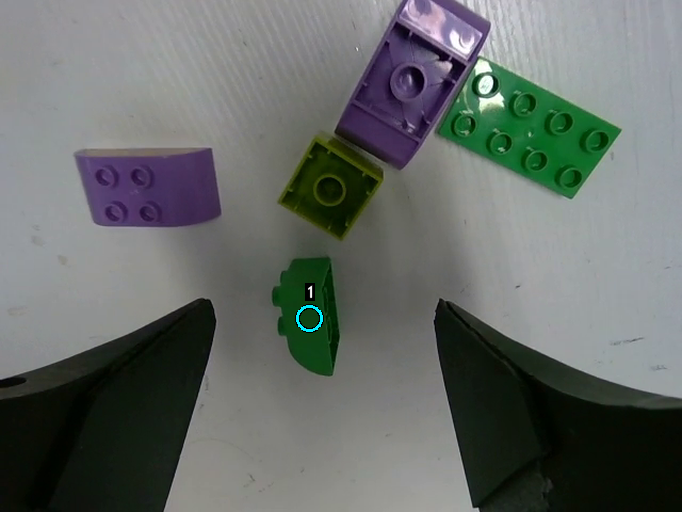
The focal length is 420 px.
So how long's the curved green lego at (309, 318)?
At full length, the curved green lego at (309, 318) measures close to 2.1 inches.
